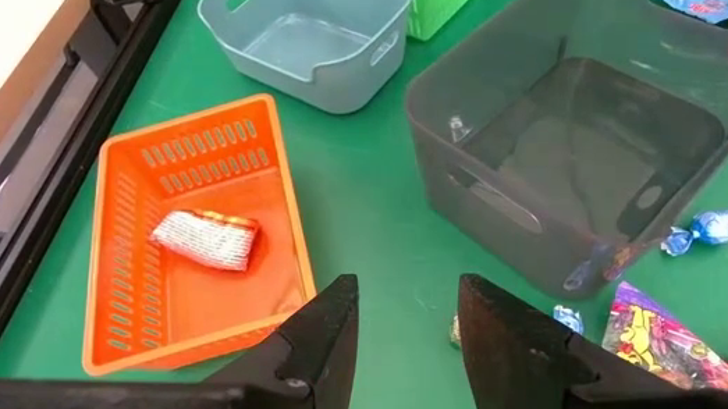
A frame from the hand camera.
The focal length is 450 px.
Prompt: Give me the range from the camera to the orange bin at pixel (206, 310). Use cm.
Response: about 26.9 cm

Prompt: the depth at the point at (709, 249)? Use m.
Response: about 0.254 m

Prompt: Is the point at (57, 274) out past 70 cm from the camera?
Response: no

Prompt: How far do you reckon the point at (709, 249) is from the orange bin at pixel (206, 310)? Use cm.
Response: about 29.2 cm

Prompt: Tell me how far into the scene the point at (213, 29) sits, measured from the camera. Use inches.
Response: about 13.9 in

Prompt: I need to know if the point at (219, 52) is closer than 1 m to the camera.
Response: yes

